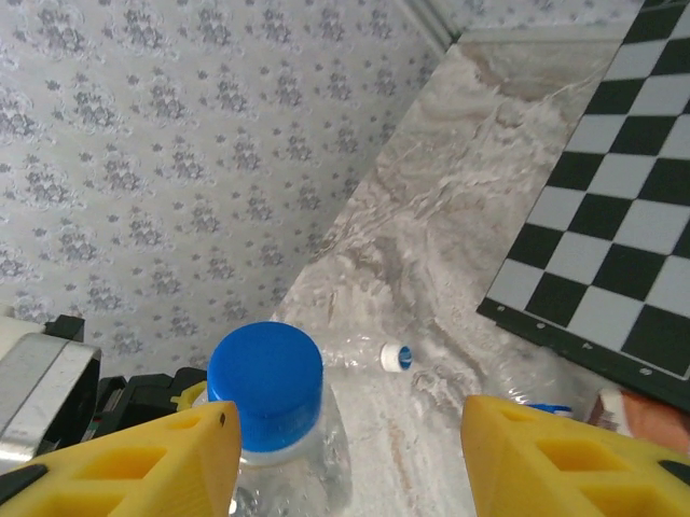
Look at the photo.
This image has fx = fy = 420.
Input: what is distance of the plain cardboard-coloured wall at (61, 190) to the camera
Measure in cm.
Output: not in view
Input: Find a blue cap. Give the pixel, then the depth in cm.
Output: (266, 382), 11.1 cm
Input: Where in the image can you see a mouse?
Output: not visible
